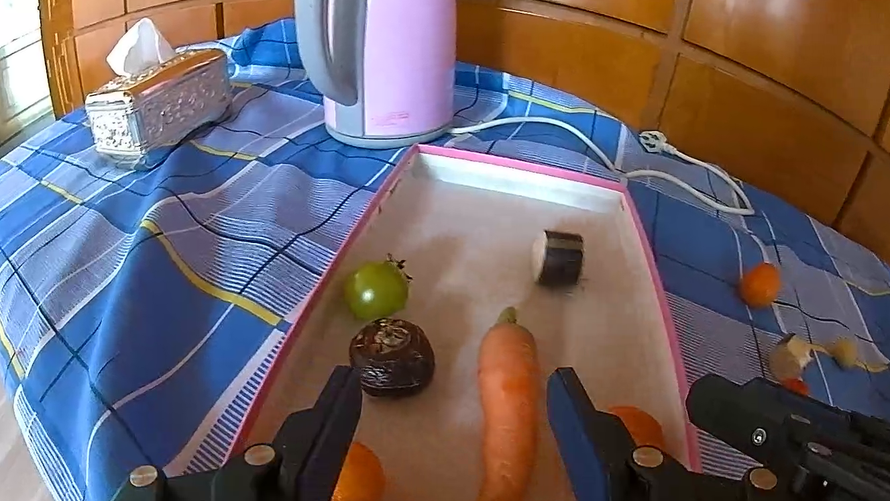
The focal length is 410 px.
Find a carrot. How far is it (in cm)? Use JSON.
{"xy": [508, 362], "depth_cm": 17.7}
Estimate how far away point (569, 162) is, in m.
0.381
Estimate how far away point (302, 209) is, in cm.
29.9
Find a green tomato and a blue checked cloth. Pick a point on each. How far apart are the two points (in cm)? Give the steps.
Green tomato: at (377, 290), depth ≈ 20.4 cm
Blue checked cloth: at (135, 302), depth ≈ 18.5 cm
Gap across the image ≈ 14.5 cm
Depth gap = 20.4 − 18.5 = 1.9 cm
Straight-line distance = √(gap across the image² + depth gap²) = √(14.5² + 1.9²) = 14.6 cm
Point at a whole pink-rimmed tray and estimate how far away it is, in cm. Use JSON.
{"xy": [463, 217], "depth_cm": 30.8}
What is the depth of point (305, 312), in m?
0.185
